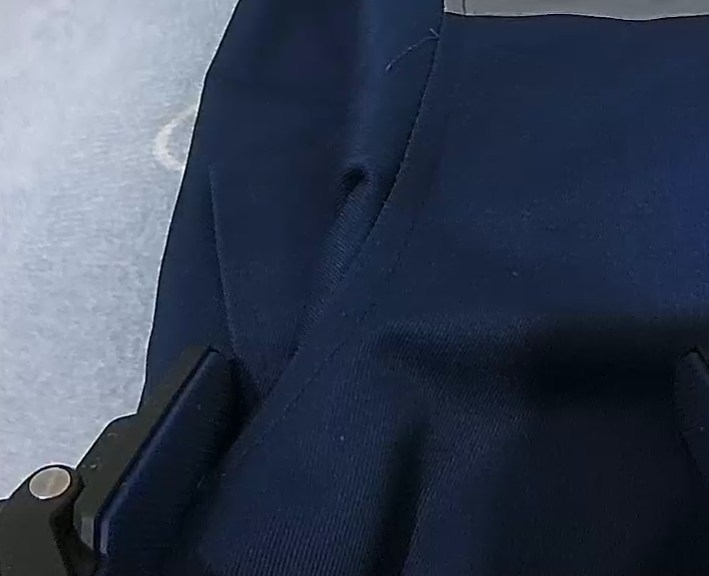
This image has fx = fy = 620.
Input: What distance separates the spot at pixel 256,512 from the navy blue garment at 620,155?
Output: 10.4 centimeters
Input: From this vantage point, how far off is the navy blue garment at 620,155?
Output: 12.3 centimeters
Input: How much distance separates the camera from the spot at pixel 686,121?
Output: 12.5 centimeters
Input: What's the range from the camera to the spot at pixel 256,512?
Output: 9.9 centimeters
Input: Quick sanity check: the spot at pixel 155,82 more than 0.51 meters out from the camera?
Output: no
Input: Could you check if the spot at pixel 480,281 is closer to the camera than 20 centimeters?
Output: yes
